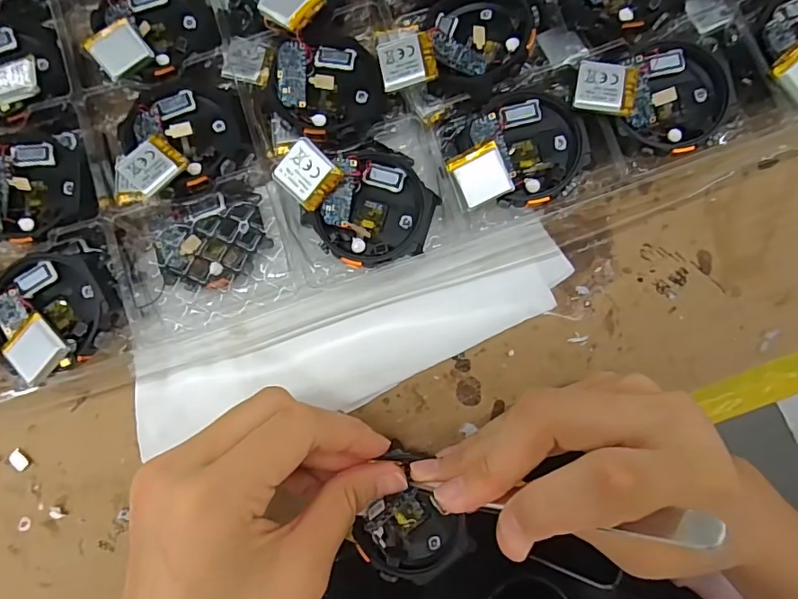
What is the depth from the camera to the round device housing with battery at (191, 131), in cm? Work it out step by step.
Edge pixels: (125, 154), (231, 91)
Real size across the line of sight ≈ 5.5 cm
Size in the image = sqrt((231 - 125)^2 + (154 - 91)^2) = 123 px
Focal length ≈ 510 px
Distance = focal length * real size / size in the image = 510 * 5.5 / 123 = 22.8 cm
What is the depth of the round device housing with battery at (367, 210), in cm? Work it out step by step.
Edge pixels: (290, 195), (437, 195)
Real size across the line of sight ≈ 6.1 cm
Size in the image = 437 - 290 = 147 px
Distance = focal length * real size / size in the image = 510 * 6.1 / 147 = 21.2 cm
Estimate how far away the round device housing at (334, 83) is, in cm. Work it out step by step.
Edge pixels: (266, 96), (387, 96)
Real size across the line of sight ≈ 5.4 cm
Size in the image = 387 - 266 = 121 px
Distance = focal length * real size / size in the image = 510 * 5.4 / 121 = 22.8 cm
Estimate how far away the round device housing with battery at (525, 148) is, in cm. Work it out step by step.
Edge pixels: (442, 148), (589, 148)
Real size across the line of sight ≈ 6.1 cm
Size in the image = 589 - 442 = 147 px
Distance = focal length * real size / size in the image = 510 * 6.1 / 147 = 21.2 cm
